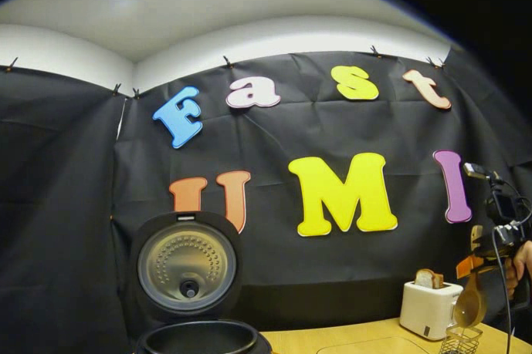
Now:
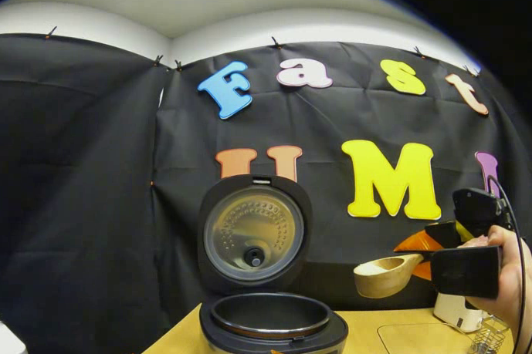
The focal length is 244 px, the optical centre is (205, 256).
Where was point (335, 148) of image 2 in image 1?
[282, 168]
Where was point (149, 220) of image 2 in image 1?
[110, 252]
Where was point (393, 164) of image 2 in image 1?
[342, 178]
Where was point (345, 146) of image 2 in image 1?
[292, 165]
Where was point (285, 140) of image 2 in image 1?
[234, 165]
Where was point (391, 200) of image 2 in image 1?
[341, 215]
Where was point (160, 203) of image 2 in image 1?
[120, 237]
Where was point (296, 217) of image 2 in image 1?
[226, 247]
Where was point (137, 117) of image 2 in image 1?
[95, 151]
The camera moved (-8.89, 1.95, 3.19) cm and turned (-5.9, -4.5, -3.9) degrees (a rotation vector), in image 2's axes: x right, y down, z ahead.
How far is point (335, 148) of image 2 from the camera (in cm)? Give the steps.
Same point in image 1: (282, 168)
Lens distortion: too large to triangulate
Depth ≈ 63.9 cm
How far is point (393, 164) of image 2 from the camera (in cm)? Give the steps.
Same point in image 1: (342, 178)
Lens distortion: too large to triangulate
Depth ≈ 53.9 cm
